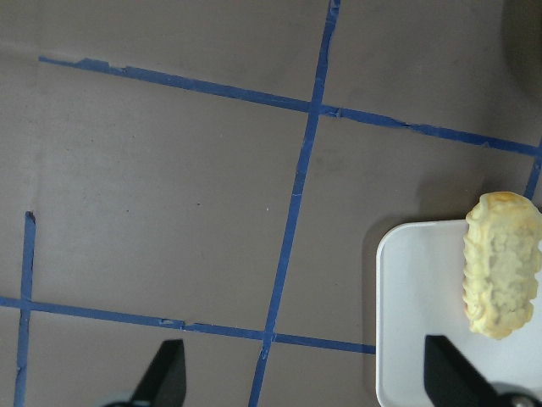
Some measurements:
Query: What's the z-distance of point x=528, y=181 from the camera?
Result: 40.0 cm
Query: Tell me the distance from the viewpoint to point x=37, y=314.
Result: 39.1 cm
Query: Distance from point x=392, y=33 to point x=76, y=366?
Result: 45.2 cm
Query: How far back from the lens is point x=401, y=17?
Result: 35.9 cm
